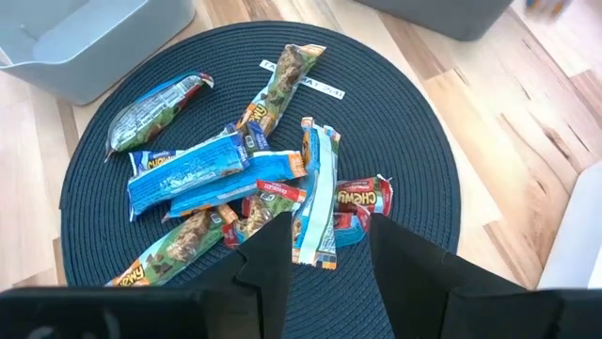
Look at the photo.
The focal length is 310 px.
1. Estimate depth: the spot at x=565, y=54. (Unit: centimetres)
30.6 cm
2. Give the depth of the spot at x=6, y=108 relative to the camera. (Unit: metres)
0.345 m
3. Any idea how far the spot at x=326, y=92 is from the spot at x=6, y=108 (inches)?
14.3 in
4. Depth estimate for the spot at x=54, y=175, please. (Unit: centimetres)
31.5 cm
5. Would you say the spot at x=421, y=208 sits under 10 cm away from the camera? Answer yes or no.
no
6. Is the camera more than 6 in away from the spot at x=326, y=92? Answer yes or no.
yes
